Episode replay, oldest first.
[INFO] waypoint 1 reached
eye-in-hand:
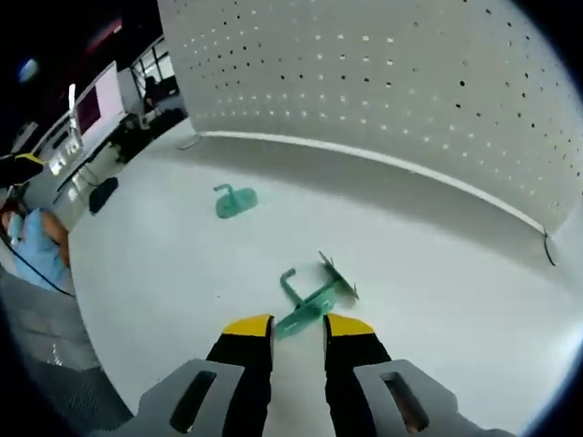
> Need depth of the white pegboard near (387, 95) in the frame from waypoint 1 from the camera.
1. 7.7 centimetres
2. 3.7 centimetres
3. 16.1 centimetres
3
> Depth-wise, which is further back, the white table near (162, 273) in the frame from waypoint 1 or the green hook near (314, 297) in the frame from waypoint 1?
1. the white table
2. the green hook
1
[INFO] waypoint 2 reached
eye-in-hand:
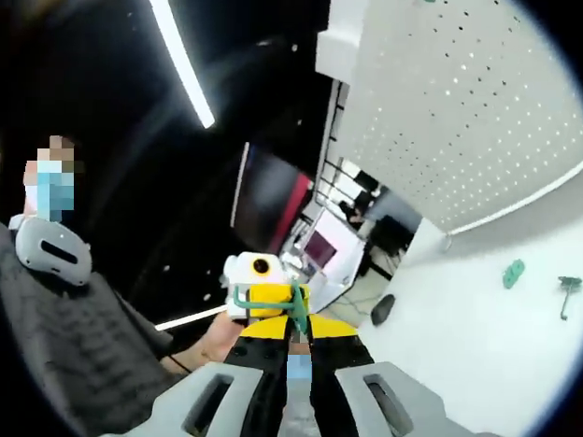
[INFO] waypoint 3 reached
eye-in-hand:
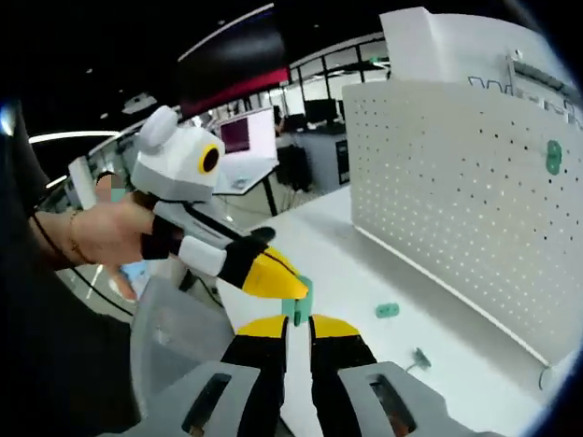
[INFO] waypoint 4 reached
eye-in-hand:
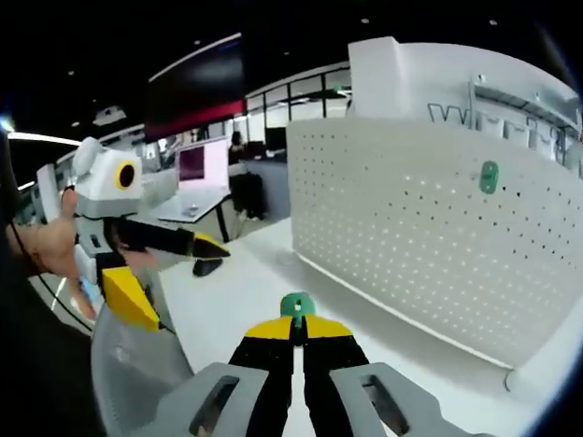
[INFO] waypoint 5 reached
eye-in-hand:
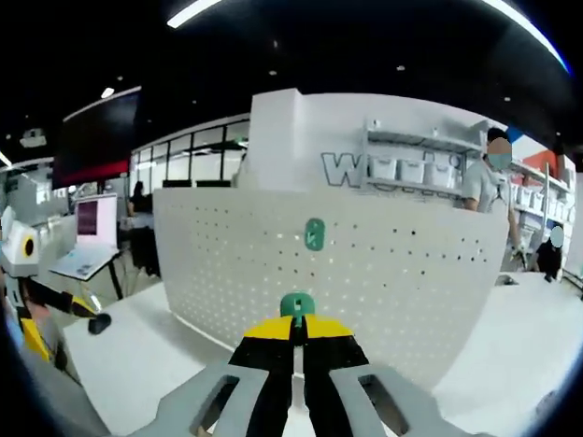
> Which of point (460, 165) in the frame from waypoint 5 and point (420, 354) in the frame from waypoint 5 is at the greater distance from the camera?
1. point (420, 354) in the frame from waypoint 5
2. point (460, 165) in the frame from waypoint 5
2
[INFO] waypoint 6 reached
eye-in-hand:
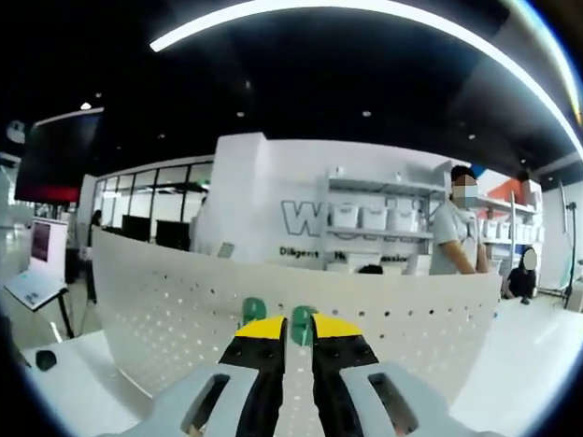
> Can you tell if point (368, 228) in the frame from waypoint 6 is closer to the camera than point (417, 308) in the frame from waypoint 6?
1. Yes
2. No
2
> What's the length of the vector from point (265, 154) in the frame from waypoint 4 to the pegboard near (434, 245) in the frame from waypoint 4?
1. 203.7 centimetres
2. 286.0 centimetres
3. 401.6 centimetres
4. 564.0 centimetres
2
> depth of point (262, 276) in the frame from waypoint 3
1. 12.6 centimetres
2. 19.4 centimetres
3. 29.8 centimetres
1
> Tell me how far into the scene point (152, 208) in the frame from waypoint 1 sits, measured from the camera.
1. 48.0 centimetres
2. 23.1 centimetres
2
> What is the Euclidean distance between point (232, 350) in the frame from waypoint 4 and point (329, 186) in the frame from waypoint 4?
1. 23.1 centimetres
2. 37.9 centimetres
2
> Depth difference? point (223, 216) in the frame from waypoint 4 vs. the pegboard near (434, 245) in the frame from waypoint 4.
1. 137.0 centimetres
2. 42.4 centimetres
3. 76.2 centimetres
3
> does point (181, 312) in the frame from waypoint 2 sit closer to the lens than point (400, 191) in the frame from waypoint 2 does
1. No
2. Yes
1
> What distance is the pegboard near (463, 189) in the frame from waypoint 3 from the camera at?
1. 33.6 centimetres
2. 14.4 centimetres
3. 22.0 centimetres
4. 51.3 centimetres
3
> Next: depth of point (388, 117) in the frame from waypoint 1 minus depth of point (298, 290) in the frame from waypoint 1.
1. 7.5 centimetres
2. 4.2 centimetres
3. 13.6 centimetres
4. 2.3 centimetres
2
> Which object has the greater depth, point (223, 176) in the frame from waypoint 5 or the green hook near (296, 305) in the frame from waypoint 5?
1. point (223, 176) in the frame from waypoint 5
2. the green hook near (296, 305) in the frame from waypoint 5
1
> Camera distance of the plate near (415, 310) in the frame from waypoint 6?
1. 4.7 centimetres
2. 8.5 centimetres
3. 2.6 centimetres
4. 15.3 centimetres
4
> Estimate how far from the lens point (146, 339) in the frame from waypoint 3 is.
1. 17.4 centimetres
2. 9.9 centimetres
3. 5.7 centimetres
1
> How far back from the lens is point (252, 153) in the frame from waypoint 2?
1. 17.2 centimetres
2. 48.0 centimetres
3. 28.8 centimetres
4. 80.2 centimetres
4
